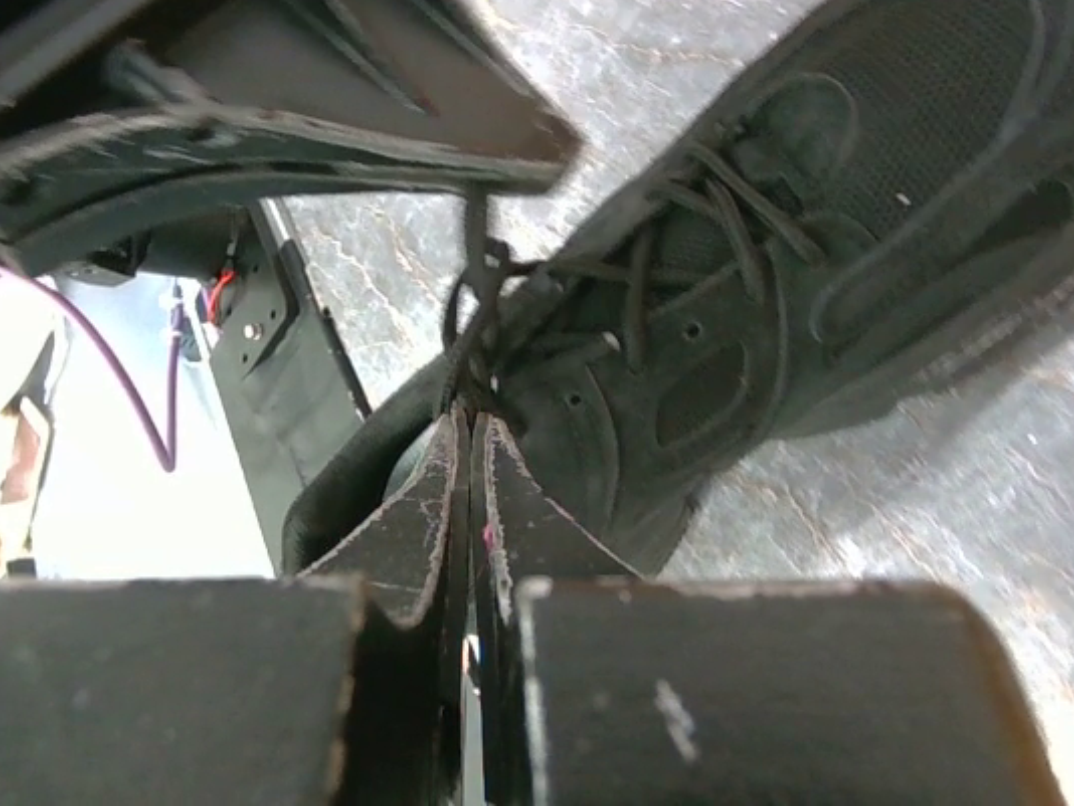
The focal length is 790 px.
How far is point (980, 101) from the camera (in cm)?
16.3
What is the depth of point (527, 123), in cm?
17.6
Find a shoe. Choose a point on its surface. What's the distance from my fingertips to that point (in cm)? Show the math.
Where the fingertips would meet: at (475, 435), depth ≈ 14.9 cm
Shoe: at (916, 167), depth ≈ 16.8 cm
Ahead = object depth - fingertip depth = 16.8 - 14.9 = 1.9 cm
Right of the fingertips ≈ 9.5 cm
Down from the fingertips ≈ -5.5 cm
Distance = √(ahead² + right² + down²) = √(1.9² + 9.5² + (-5.5)²) = 11.1 cm
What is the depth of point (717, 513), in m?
0.265
